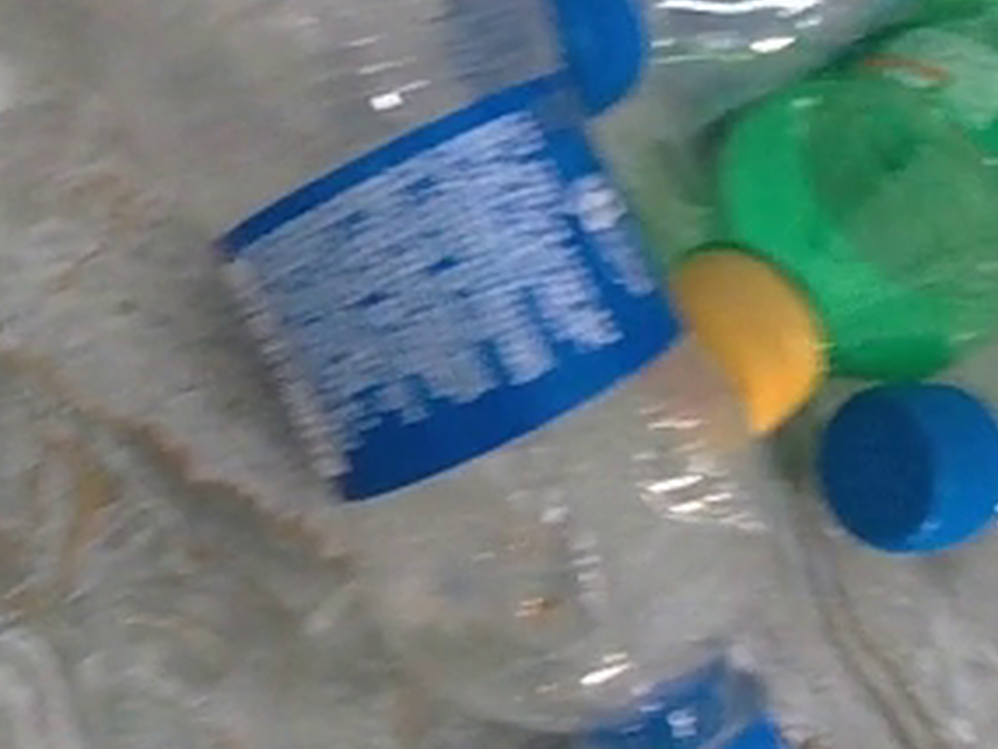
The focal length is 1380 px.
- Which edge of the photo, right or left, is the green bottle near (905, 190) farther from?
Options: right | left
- left
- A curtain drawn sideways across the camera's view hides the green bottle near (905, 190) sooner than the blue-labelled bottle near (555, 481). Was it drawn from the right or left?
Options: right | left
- right
